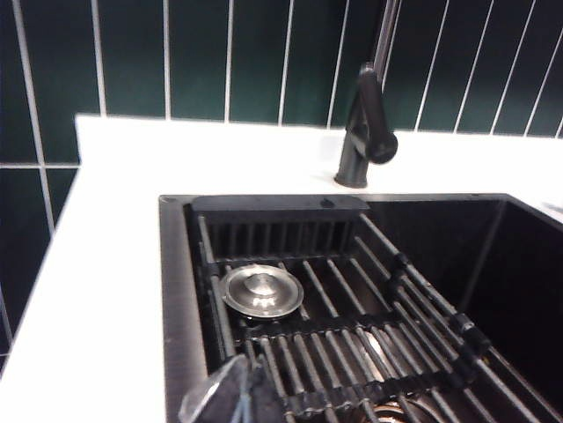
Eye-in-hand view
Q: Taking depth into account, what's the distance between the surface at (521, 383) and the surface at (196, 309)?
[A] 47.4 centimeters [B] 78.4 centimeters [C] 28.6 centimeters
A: [A]
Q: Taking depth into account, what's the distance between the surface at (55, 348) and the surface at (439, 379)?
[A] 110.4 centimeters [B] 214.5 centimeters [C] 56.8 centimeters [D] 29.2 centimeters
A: [D]
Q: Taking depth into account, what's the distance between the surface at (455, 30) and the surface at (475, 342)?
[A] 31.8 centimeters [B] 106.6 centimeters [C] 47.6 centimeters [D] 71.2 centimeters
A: [C]
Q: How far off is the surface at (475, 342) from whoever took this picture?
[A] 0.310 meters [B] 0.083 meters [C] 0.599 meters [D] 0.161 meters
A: [A]
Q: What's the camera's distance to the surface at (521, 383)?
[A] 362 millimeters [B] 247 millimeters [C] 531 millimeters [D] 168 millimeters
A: [C]
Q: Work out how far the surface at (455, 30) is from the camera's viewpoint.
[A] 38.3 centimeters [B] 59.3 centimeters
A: [B]
